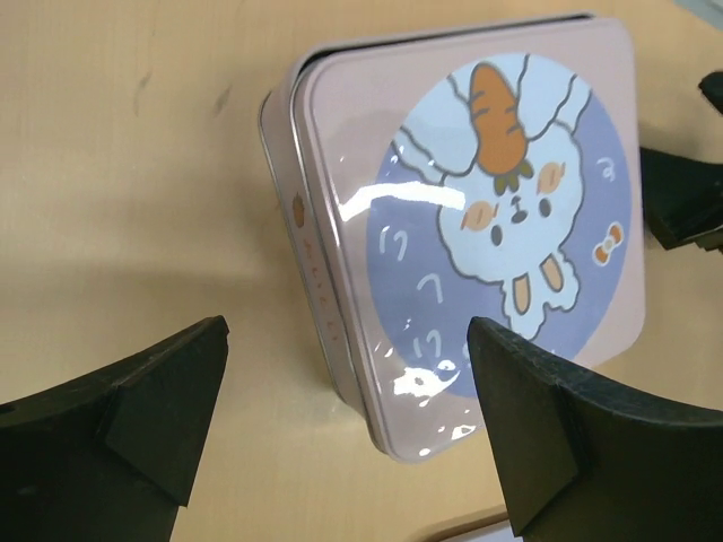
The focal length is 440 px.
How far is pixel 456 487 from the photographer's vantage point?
0.291 m

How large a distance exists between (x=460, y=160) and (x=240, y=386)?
0.154m

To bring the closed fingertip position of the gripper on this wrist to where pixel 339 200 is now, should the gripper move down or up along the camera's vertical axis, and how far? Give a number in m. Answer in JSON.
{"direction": "up", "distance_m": 0.045}

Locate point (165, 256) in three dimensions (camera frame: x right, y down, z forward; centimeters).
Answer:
(-9.3, -1.0, 20.5)

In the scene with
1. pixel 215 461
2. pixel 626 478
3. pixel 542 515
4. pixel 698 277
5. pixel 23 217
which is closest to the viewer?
pixel 626 478

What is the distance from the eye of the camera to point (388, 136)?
6.69 inches

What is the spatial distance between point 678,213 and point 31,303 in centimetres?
39.6

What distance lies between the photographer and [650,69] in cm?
33.0

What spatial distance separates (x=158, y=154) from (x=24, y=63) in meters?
0.057

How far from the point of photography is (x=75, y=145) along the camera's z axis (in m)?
0.186

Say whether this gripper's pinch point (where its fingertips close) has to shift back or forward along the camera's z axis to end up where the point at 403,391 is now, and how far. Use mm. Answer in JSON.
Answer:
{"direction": "forward", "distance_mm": 39}

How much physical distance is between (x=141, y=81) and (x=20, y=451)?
179mm

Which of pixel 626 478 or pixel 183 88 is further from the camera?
pixel 183 88

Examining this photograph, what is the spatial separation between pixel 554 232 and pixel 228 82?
17.1 centimetres

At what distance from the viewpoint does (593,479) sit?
0.235ft

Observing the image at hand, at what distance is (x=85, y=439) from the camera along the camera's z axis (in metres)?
0.075

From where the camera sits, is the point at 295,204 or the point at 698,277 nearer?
the point at 295,204

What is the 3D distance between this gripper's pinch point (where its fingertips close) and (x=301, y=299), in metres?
0.090

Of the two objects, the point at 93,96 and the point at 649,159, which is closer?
the point at 93,96

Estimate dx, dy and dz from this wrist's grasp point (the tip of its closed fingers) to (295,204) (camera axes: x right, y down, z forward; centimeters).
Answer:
(-2.4, -4.8, 4.4)

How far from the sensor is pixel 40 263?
7.27 inches

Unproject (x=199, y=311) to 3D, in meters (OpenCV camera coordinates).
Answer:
(-0.080, 0.016, 0.214)

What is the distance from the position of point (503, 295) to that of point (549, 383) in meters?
0.119

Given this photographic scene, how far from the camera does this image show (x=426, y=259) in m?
0.183

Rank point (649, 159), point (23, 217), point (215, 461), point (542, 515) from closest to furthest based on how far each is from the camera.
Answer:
point (542, 515), point (23, 217), point (215, 461), point (649, 159)

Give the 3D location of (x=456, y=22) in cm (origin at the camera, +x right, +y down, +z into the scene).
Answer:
(5.4, -14.9, 25.6)

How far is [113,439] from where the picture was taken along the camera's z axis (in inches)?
3.28
